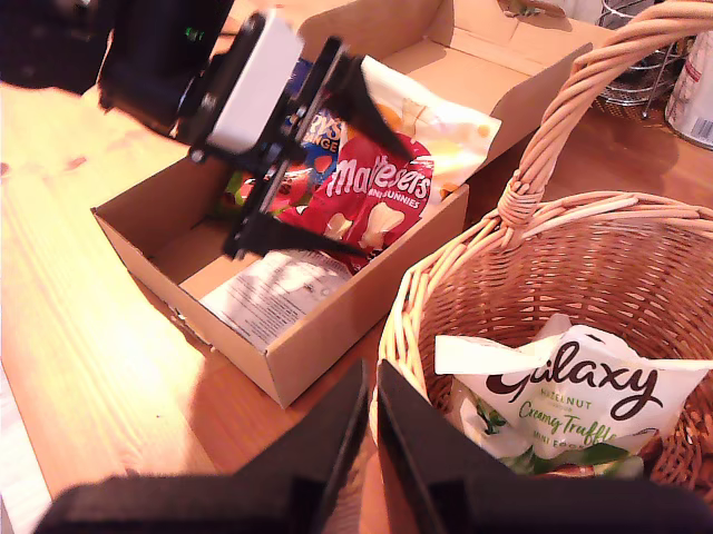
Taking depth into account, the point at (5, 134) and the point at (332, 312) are 0.516m apart.
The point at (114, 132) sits 0.572m from the camera.
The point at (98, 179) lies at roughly 0.518m from the camera.
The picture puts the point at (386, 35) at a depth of 0.506m.
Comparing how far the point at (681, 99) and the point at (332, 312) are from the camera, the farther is the point at (681, 99).
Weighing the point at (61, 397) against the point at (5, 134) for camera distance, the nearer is the point at (61, 397).
